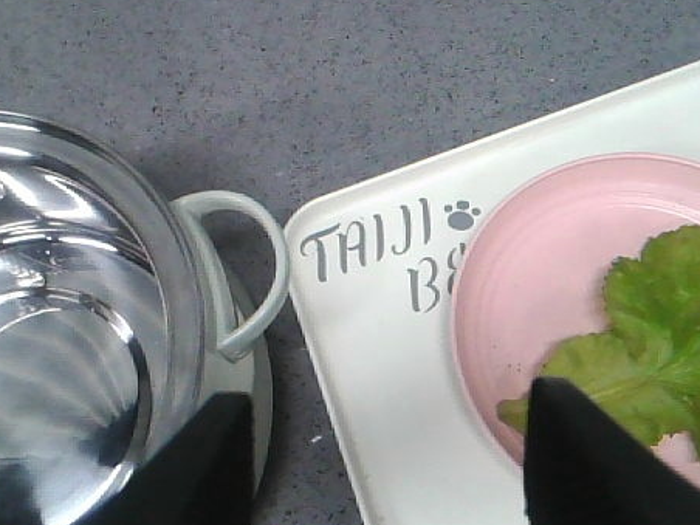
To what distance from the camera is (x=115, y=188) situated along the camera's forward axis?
12.91 inches

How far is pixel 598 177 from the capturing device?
426mm

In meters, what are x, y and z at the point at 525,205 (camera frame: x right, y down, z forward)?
(0.098, -0.032, 0.424)

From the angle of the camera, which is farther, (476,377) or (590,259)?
(590,259)

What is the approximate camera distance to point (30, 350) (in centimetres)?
41.3

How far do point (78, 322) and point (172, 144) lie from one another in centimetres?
13.1

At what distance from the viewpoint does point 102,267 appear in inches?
15.42

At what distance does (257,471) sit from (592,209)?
23.0 cm

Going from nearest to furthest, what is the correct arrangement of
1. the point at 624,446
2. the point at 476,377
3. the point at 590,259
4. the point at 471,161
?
1. the point at 624,446
2. the point at 476,377
3. the point at 590,259
4. the point at 471,161

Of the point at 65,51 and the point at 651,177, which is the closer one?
the point at 651,177

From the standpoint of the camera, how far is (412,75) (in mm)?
480

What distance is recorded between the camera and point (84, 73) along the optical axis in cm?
51.2

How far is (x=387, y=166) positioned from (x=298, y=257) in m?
0.08

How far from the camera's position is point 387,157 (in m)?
0.46

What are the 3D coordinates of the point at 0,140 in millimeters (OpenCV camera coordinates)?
(-151, -53, 341)

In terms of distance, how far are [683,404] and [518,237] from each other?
0.399 feet

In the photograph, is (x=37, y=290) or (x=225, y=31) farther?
(x=225, y=31)

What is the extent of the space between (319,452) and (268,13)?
29.1 cm

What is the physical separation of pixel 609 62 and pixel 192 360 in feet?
1.06

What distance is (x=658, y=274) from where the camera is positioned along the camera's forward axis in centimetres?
40.1

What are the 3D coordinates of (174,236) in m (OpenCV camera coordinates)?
(-0.072, -0.011, 0.315)

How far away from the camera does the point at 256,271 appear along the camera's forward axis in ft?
1.45

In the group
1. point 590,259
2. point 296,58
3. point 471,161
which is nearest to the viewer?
point 590,259
